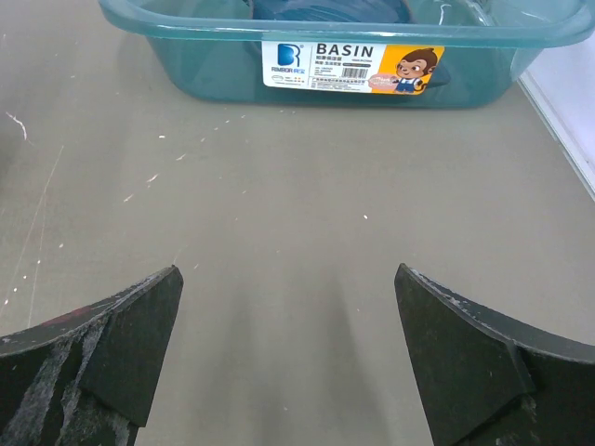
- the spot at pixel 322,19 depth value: 13.1 inches.
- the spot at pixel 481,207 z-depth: 10.2 inches.
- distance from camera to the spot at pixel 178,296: 5.8 inches.
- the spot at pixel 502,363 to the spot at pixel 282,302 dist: 6.1 inches.
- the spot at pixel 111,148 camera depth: 11.2 inches.
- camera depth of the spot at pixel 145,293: 4.4 inches.
